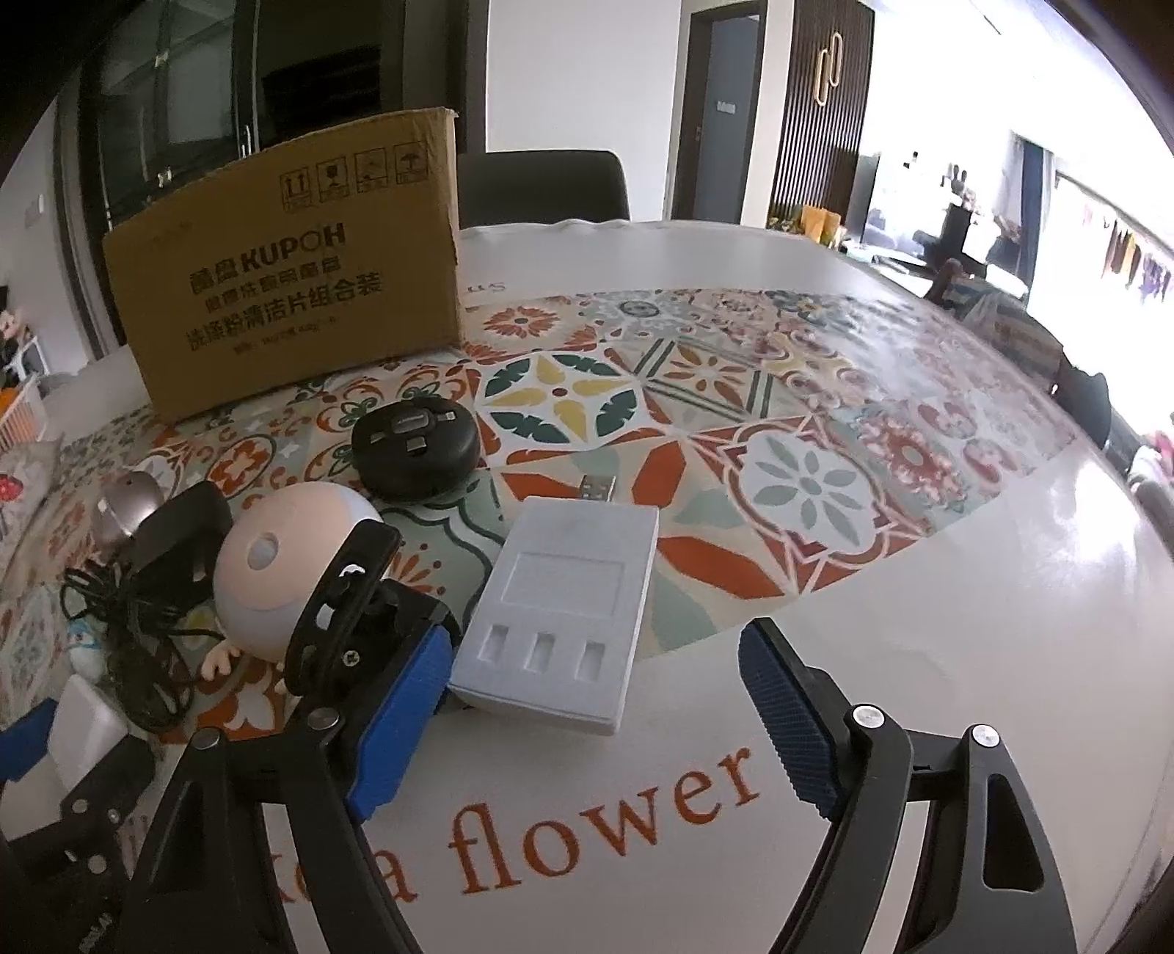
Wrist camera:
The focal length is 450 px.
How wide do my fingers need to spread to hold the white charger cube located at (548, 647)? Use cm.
4.6 cm
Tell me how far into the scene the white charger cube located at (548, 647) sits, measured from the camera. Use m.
0.115 m
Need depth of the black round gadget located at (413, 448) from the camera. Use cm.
16.0 cm
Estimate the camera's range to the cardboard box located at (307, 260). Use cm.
17.8 cm
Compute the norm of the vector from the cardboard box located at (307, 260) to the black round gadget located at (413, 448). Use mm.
138 mm
